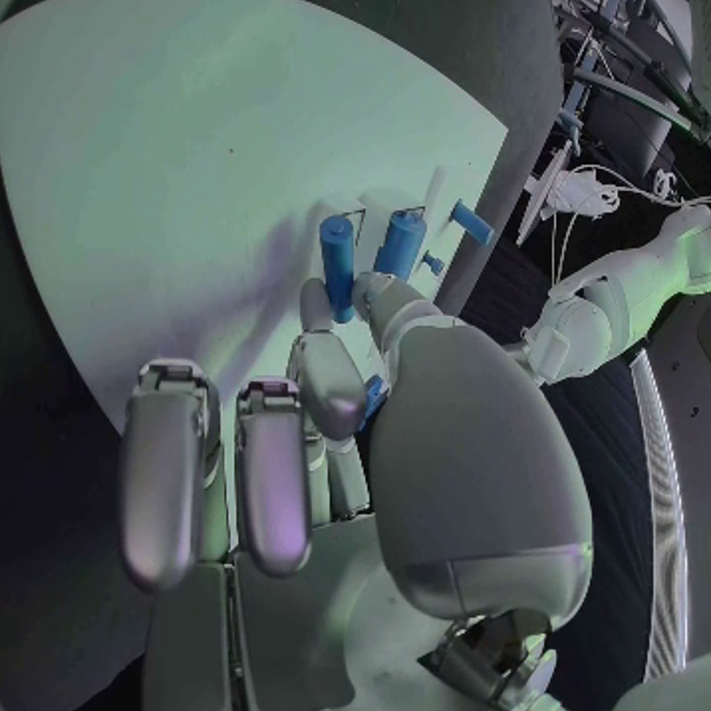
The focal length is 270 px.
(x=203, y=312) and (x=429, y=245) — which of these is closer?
(x=203, y=312)

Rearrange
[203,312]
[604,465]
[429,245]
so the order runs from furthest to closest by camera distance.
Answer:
[604,465] > [429,245] > [203,312]

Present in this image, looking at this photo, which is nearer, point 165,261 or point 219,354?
point 165,261

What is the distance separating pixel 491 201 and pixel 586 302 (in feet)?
0.626

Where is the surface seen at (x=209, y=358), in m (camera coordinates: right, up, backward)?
(-0.068, -0.001, -0.114)

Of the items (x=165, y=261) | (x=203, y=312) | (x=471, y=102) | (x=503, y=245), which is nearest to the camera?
(x=165, y=261)

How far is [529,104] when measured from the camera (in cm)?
25.6

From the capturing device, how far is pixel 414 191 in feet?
0.564

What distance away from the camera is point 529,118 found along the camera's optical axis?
0.928 ft

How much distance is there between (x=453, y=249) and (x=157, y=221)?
332 millimetres

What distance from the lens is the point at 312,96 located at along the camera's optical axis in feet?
0.268

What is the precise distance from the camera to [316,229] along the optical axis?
4.92 inches

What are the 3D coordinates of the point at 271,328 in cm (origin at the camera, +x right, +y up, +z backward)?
(-4.6, 1.2, -14.0)

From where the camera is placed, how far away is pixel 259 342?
138mm

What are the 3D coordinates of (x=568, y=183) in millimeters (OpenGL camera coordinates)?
(1247, 828, -1141)

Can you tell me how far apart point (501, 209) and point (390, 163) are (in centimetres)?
43.6

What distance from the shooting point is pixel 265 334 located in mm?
138

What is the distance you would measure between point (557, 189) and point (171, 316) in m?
1.851

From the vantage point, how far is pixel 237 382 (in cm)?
14.1

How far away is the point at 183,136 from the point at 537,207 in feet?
5.885

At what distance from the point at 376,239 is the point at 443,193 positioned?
0.103 m

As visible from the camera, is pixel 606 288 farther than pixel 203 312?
Yes

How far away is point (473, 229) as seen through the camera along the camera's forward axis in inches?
8.76
